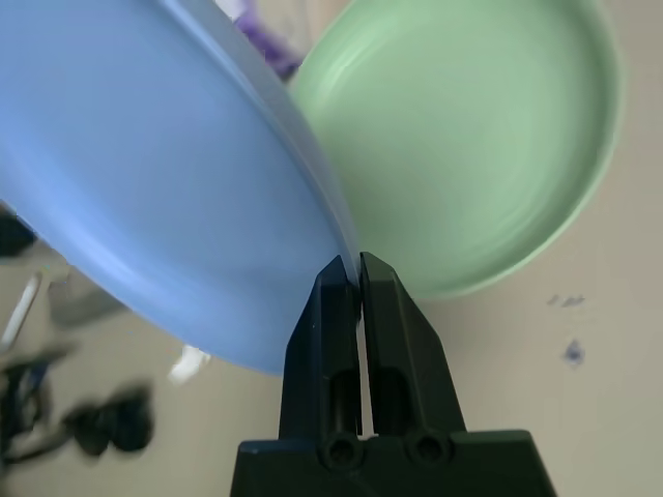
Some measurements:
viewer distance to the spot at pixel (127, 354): 38 cm
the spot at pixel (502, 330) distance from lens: 23 cm
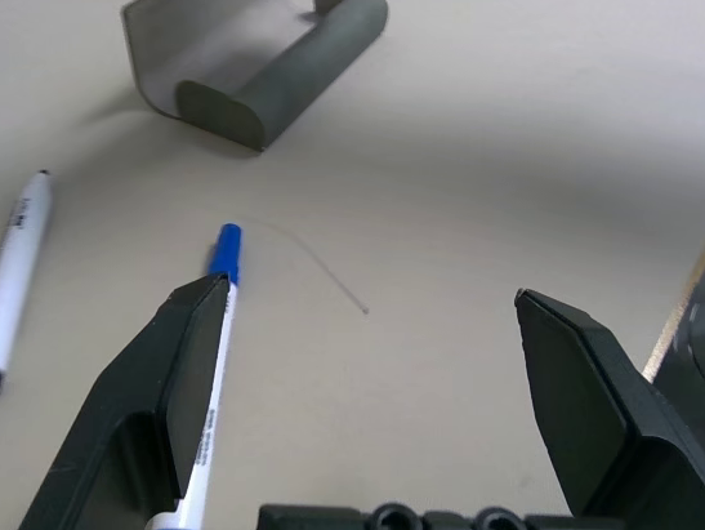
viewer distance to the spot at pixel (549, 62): 36 cm
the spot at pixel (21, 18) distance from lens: 35 cm
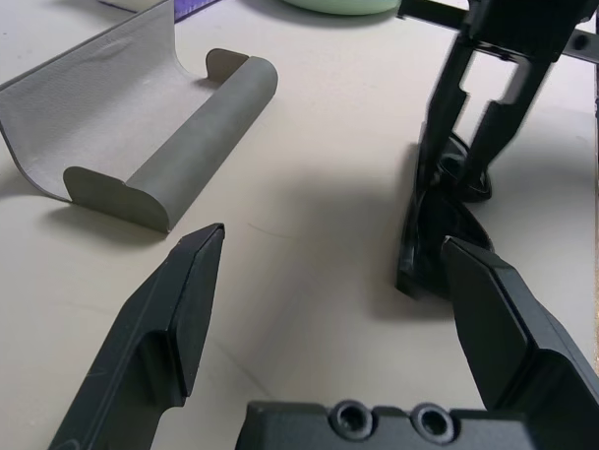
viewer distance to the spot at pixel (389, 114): 31 cm
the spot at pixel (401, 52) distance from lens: 39 cm
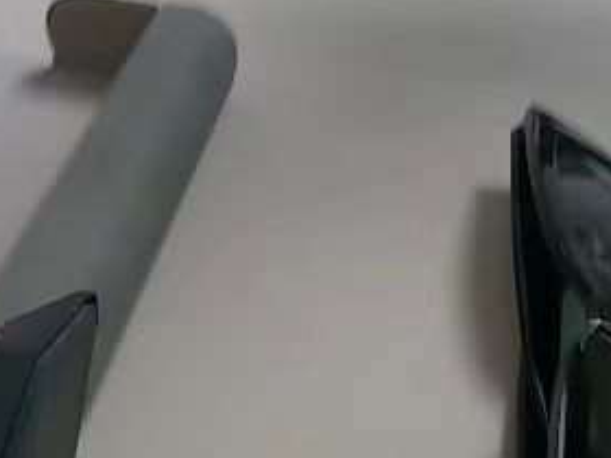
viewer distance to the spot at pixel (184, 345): 19 cm
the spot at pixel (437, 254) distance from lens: 22 cm
